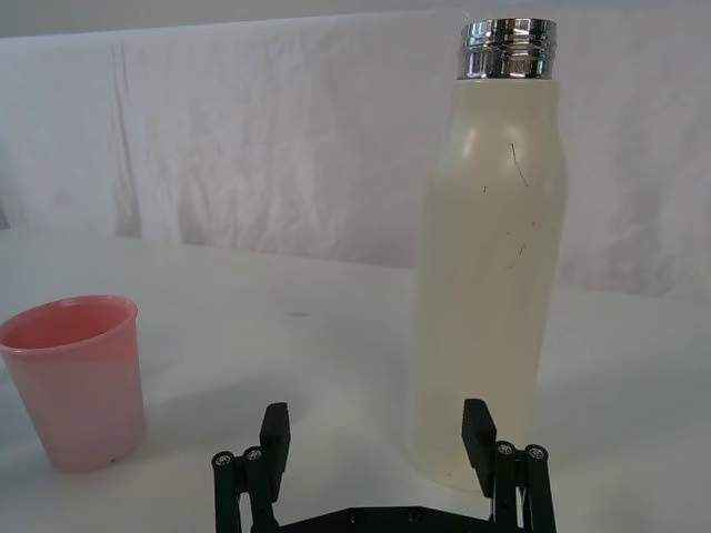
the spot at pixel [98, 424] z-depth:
0.238 m.
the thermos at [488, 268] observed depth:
0.182 m.
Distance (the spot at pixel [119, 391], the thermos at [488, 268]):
0.209 m.
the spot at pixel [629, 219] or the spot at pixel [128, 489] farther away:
The spot at pixel [629, 219].
